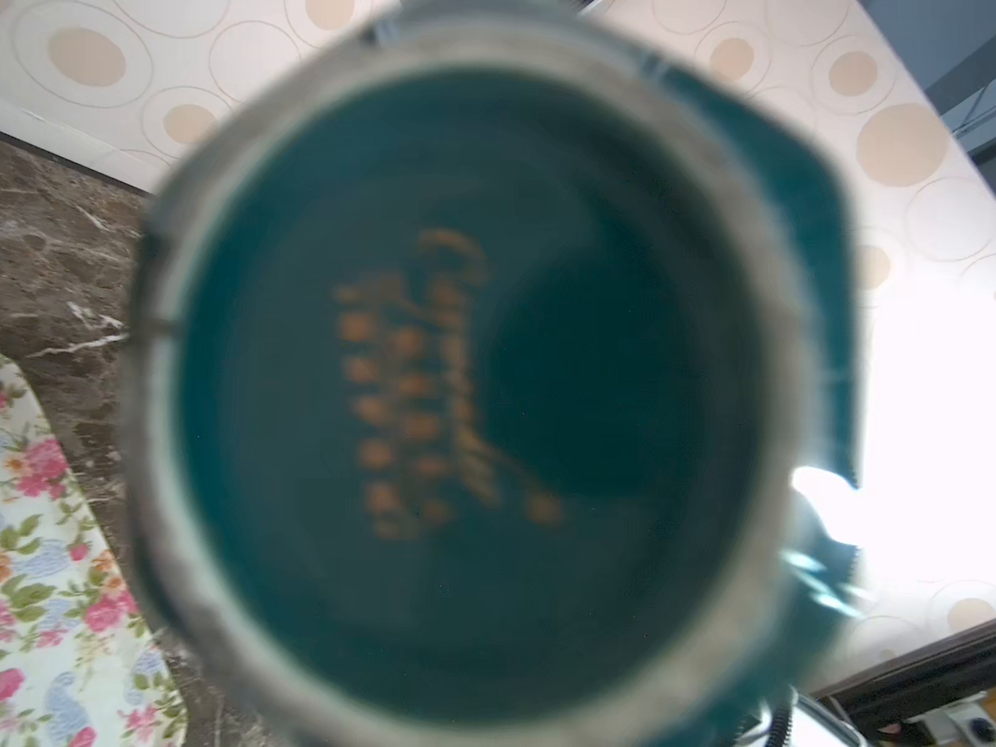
Prompt: the floral tray located at (x=32, y=660) relative to the jaws, all three axes please
Roughly is fine. Reply in plain English.
Response: Estimate: 27 cm left, 17 cm down and 9 cm forward.

